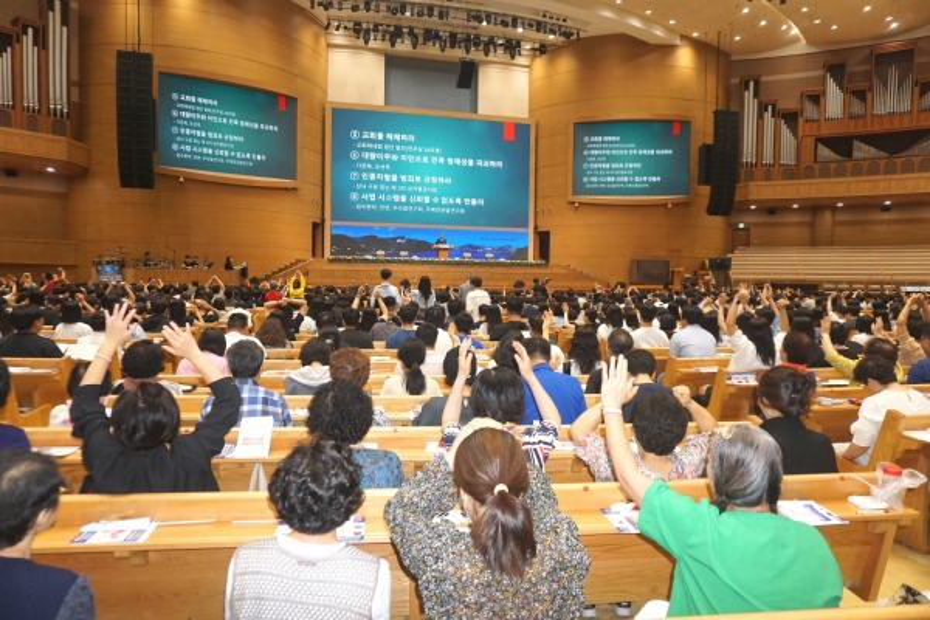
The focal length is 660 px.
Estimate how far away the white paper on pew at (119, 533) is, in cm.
211.5
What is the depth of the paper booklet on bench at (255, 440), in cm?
301.3
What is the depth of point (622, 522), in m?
2.311
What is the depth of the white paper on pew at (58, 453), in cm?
290.0
